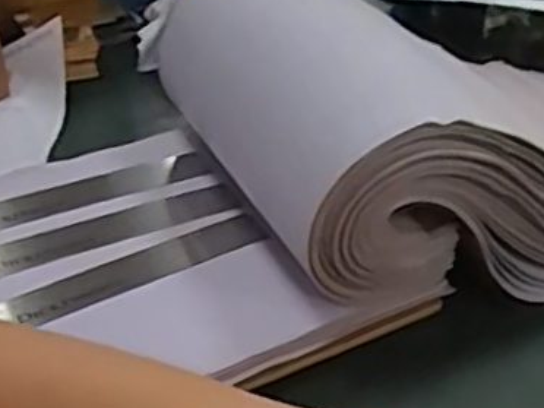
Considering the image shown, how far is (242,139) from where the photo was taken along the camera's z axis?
630mm

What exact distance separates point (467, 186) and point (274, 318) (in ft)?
0.53

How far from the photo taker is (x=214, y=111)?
626 millimetres

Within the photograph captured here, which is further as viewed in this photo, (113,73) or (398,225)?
(113,73)

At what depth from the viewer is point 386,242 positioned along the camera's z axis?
19.95 inches

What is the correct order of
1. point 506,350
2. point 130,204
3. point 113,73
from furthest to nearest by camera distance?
1. point 113,73
2. point 130,204
3. point 506,350

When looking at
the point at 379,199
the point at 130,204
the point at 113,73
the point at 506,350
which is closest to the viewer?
the point at 379,199

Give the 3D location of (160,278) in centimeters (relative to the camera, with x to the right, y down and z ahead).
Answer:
(-7.1, 4.8, 55.4)

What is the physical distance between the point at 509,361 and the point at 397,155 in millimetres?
168

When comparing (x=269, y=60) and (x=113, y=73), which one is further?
(x=113, y=73)

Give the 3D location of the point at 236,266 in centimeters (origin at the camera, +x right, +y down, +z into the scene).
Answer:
(-2.4, 4.2, 57.2)

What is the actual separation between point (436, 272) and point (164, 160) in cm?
22.9

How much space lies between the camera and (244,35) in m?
0.62

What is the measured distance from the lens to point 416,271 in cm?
53.0

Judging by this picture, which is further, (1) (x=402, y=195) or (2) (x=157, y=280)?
(2) (x=157, y=280)

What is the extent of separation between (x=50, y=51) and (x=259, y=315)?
390 mm

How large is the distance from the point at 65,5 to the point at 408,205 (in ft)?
1.81

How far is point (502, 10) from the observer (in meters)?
0.79

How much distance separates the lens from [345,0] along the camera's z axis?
2.088 ft

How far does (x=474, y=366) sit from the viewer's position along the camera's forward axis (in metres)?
0.53

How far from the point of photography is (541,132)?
25.39 inches

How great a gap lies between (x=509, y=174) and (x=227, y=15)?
24.0 cm

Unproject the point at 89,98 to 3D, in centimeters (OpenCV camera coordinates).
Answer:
(-16.6, -9.6, 81.2)
